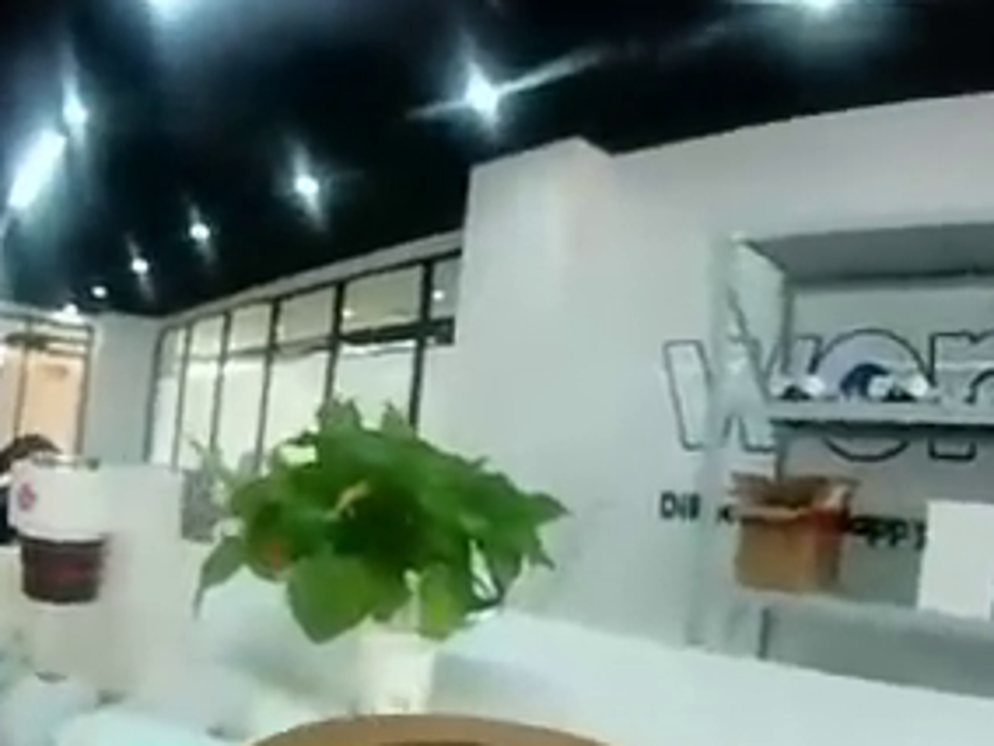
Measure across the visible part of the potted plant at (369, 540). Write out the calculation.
Real size ≈ 26.4 cm
Endpoints: (266, 465), (473, 615)
Size in the image = √((473 − 266)² + (615 − 465)²) = 256 px
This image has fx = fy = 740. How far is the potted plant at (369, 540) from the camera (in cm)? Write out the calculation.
Distance = focal length × real size ÷ size in the image = 740 × 26.4 ÷ 256 = 76.3 cm
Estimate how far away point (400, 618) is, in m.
0.69
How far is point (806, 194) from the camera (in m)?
2.66
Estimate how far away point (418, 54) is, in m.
2.96
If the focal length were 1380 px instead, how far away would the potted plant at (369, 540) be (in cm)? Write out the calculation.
Distance = focal length × real size ÷ size in the image = 1380 × 26.4 ÷ 256 = 142.3 cm
